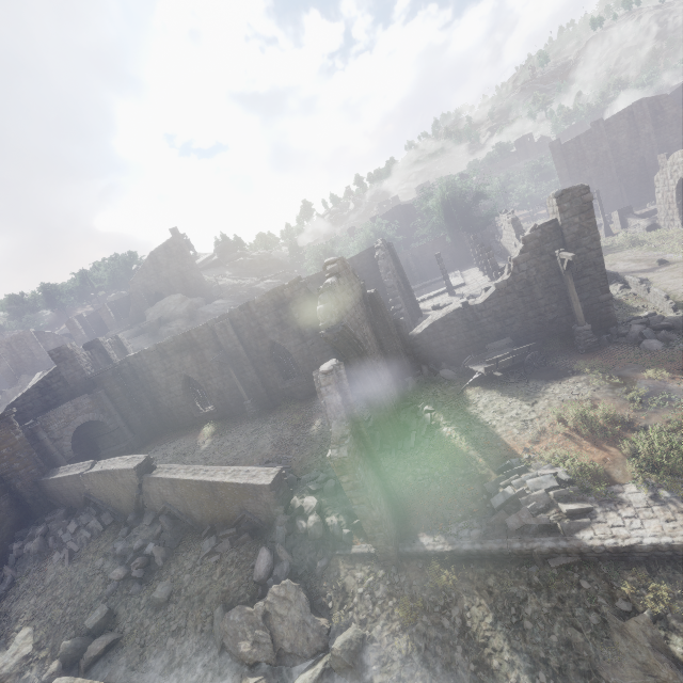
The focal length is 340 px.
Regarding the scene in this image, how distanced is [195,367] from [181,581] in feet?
45.7

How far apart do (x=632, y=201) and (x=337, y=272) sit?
2120 inches

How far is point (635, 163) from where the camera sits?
146 ft

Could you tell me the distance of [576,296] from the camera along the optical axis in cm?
1499

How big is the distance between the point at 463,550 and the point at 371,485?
2892 millimetres

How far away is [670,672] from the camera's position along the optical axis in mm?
6016

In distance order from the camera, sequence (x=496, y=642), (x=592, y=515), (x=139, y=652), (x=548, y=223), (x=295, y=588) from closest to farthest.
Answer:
(x=496, y=642) < (x=592, y=515) < (x=295, y=588) < (x=139, y=652) < (x=548, y=223)

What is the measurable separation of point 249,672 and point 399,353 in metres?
13.9

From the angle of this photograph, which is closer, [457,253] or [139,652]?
[139,652]

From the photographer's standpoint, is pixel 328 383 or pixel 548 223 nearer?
pixel 328 383

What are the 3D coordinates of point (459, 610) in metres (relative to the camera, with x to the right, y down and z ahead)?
(2.90, 6.63, 8.40)

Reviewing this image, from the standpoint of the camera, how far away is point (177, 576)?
1252cm

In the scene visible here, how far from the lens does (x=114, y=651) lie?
11.1 metres

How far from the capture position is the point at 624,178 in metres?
45.8

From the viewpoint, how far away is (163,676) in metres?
9.93

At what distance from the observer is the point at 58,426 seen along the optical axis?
69.0 ft

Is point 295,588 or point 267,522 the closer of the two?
point 295,588

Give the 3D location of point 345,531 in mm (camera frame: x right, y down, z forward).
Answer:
(122, 6236, 11180)

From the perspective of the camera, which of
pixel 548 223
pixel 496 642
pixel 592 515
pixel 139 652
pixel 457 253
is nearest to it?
pixel 496 642

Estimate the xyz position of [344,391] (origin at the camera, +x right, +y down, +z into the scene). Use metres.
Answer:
(0.08, 1.46, 10.02)

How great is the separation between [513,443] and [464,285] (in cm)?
2285

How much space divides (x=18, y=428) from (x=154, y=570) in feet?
43.1

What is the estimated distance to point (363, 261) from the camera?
28.2 metres
